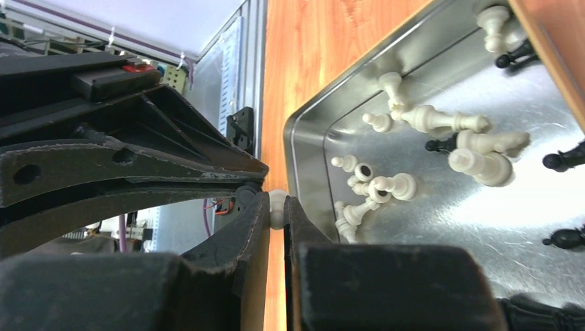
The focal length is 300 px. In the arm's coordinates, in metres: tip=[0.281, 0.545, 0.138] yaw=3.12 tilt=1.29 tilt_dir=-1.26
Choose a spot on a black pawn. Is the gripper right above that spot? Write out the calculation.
Black pawn: at (435, 145)
Spot straight below the gripper: (400, 213)
Error right in the image ≈ 0.038 m
Error up in the image ≈ 0.042 m
Image right, in the arm's axes = (cos(yaw), sin(yaw)) = (cos(3.12), sin(3.12)) = (-1.000, 0.022)
Image up, in the arm's axes = (-sin(yaw), cos(yaw)) = (-0.022, -1.000)
Move = error right × image right + error up × image up = 0.038 × (-1.000, 0.022) + 0.042 × (-0.022, -1.000) = (-0.039, -0.041) m
Target = tip + move = (0.281, 0.545) + (-0.039, -0.041) = (0.242, 0.504) m
Length of the move = √((-0.039)² + (-0.041)²) = 0.057 m
Lined up (within 0.02 m)? 0.057 ≥ 0.02, so no
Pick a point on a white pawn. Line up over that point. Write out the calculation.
White pawn: at (399, 184)
Spot straight below the gripper: (400, 213)
Error right in the image ≈ 0.010 m
Error up in the image ≈ 0.019 m
Image right, in the arm's axes = (cos(yaw), sin(yaw)) = (cos(3.12), sin(3.12)) = (-1.000, 0.022)
Image up, in the arm's axes = (-sin(yaw), cos(yaw)) = (-0.022, -1.000)
Move = error right × image right + error up × image up = 0.010 × (-1.000, 0.022) + 0.019 × (-0.022, -1.000) = (-0.010, -0.019) m
Target = tip + move = (0.281, 0.545) + (-0.010, -0.019) = (0.271, 0.526) m
Length of the move = √((-0.010)² + (-0.019)²) = 0.021 m
Lined up to begin with (within 0.02 m)? 0.021 ≥ 0.02, so no
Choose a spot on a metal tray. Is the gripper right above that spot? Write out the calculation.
Metal tray: at (496, 221)
Spot straight below the gripper: (400, 213)
Error right in the image ≈ 0.062 m
Error up in the image ≈ -0.010 m
Image right, in the arm's axes = (cos(yaw), sin(yaw)) = (cos(3.12), sin(3.12)) = (-1.000, 0.022)
Image up, in the arm's axes = (-sin(yaw), cos(yaw)) = (-0.022, -1.000)
Move = error right × image right + error up × image up = 0.062 × (-1.000, 0.022) + (-0.010) × (-0.022, -1.000) = (-0.062, 0.011) m
Target = tip + move = (0.281, 0.545) + (-0.062, 0.011) = (0.219, 0.556) m
Length of the move = √((-0.062)² + 0.011²) = 0.063 m
Lined up (within 0.02 m)? 0.063 ≥ 0.02, so no
